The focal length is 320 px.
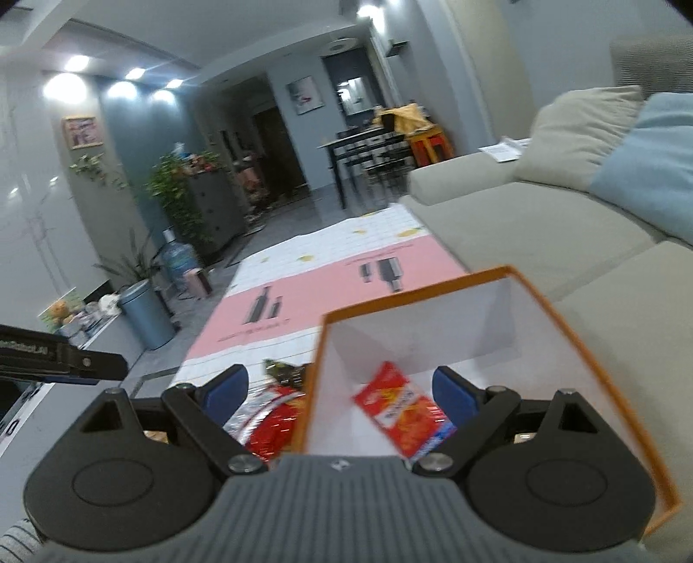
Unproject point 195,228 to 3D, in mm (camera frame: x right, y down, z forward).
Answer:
(-1474, -647, 2998)

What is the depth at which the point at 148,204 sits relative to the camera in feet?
8.362

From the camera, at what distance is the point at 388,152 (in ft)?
11.682

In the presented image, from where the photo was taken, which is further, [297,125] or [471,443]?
[297,125]

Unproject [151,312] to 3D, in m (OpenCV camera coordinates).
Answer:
(-1.153, 0.119, 1.725)

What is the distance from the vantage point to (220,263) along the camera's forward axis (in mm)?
3070

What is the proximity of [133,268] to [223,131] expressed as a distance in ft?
12.593

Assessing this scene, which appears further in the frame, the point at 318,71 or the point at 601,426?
the point at 318,71

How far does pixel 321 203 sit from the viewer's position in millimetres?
4129

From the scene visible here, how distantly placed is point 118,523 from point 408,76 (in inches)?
158.13

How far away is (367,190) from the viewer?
3.995 metres

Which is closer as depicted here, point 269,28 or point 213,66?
point 269,28

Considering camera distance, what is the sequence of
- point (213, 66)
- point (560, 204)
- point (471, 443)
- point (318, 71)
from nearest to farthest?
1. point (471, 443)
2. point (560, 204)
3. point (213, 66)
4. point (318, 71)

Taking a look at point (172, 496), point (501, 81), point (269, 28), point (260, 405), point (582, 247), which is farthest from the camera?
point (269, 28)

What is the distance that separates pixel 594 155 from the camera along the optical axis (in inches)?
24.03

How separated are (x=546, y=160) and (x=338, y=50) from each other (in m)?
3.333

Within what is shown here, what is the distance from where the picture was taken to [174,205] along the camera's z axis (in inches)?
110.86

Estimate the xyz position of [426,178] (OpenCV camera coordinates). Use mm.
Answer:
(323, -438, 1164)

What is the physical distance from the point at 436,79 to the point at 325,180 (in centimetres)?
298.3

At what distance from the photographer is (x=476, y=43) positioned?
6.315ft

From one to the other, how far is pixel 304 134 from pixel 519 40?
13.753 ft

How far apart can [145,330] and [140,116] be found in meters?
2.469

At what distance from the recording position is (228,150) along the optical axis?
4.990m
